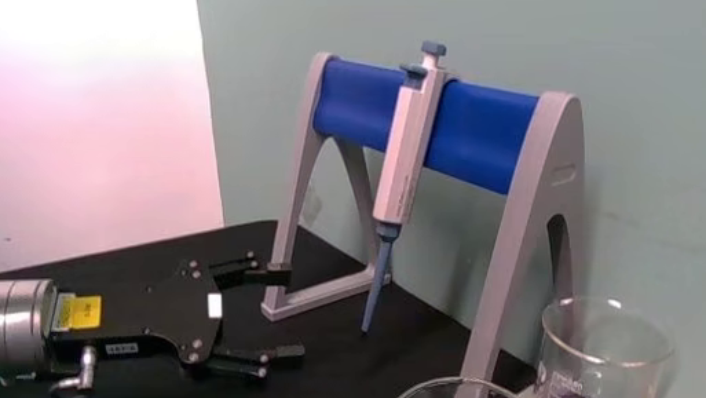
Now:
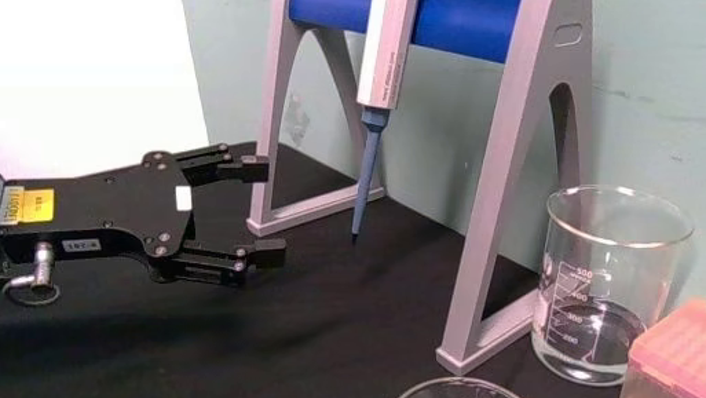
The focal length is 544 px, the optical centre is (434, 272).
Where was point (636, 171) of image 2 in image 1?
[624, 283]
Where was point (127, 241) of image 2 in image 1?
[163, 345]
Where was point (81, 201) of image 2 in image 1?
[125, 308]
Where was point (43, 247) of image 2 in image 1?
[88, 351]
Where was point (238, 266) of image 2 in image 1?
[261, 372]
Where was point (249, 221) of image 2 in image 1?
[264, 305]
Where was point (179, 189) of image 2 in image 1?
[211, 296]
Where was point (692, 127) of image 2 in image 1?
[674, 251]
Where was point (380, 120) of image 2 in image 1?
[393, 232]
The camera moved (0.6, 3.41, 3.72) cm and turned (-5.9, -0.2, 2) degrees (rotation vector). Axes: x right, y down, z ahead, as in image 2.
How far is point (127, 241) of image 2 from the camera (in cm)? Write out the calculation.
Same point in image 1: (163, 345)
Lens distortion: small
Without the rotation = (163, 345) rotated by (5.9, 0.2, -2) degrees = (170, 298)
Shift in y = 298 − 241 = 57 px
Pixels from centre = 298 − 272 = 26 px
Depth = (focal length × move down − pixels from centre × move ahead) ÷ shift = (544 × 3.41 − 26 × 3.72) ÷ 57 = (1855.04 − 96.72) ÷ 57 = 1758.32 ÷ 57 = 30.8 cm
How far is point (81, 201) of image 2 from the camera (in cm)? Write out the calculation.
Same point in image 1: (125, 308)
Lens distortion: small
Without the rotation = (125, 308) rotated by (5.9, 0.2, -2) degrees = (129, 263)
Shift in y = 263 − 201 = 62 px
Pixels from centre = 263 − 272 = -9 px
Depth = (focal length × move down − pixels from centre × move ahead) ÷ shift = (544 × 3.41 − (-9) × 3.72) ÷ 62 = (1855.04 − (-33.48)) ÷ 62 = 1888.52 ÷ 62 = 30.5 cm
